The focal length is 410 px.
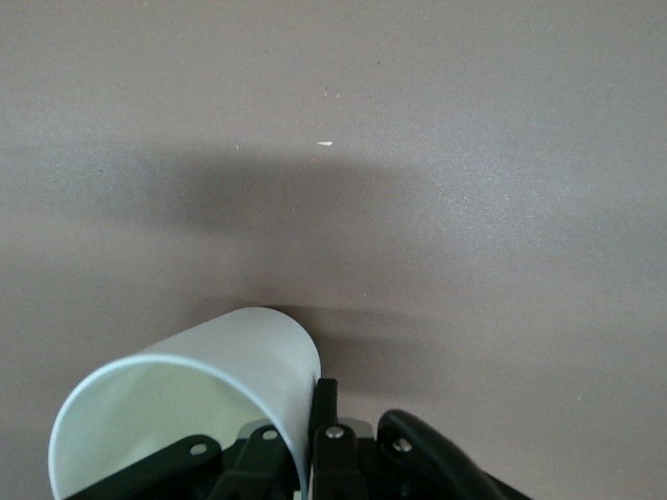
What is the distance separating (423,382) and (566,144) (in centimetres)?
12.1

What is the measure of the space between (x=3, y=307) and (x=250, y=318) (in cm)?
13.0

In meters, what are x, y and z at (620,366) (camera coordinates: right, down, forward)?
(0.129, 0.052, 0.179)

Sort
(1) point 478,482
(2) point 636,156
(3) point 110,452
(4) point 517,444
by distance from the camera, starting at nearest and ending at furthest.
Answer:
(1) point 478,482 < (3) point 110,452 < (2) point 636,156 < (4) point 517,444

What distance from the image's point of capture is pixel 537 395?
0.603 ft

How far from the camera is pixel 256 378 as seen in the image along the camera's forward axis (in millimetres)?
117

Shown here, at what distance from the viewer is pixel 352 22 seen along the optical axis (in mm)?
168

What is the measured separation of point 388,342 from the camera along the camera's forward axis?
0.185 metres

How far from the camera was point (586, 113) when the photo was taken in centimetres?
16.7

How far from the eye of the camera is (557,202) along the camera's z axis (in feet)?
0.565

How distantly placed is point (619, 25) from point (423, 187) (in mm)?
100

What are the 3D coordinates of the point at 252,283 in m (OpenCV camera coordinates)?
(-0.037, 0.015, 0.186)

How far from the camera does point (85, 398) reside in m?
0.125

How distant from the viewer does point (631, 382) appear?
18.0 centimetres

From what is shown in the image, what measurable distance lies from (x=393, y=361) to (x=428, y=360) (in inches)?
0.62

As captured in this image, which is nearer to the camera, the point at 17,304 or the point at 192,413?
the point at 192,413

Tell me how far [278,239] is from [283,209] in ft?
0.045

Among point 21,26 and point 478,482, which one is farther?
point 21,26

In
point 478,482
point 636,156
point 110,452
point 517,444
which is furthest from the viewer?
point 517,444

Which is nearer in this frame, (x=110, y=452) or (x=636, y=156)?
(x=110, y=452)

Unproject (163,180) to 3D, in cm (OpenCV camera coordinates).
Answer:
(-7.7, -3.1, 18.3)

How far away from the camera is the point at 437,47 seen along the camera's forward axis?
0.167 m

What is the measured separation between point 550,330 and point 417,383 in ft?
0.209
